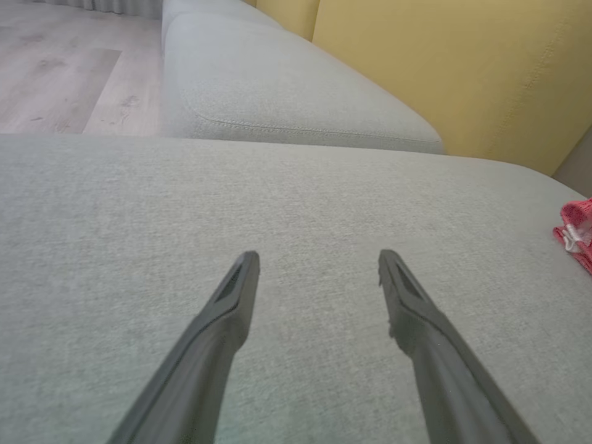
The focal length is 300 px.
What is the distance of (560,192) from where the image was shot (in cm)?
41.4

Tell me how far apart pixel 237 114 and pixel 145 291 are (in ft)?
1.282

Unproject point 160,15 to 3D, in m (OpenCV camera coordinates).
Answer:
(-1.254, -1.915, 2.882)

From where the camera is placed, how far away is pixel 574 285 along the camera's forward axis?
0.220 m

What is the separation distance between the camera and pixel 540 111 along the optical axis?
563mm

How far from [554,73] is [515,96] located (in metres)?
0.071

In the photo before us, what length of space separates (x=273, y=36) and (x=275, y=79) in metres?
0.539

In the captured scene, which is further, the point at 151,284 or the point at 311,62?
the point at 311,62

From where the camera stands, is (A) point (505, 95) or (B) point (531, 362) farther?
(A) point (505, 95)

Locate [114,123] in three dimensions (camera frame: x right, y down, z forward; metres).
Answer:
(-0.649, -0.355, 1.124)

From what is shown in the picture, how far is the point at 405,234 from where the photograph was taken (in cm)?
22.3

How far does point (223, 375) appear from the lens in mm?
72

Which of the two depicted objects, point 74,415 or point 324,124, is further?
point 324,124

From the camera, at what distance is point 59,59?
1.535 meters

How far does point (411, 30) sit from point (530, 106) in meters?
0.405

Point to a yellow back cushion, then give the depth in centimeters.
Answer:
(465, 68), 64.2 centimeters

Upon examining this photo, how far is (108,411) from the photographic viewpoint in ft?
0.352

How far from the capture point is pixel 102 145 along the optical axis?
0.891 feet
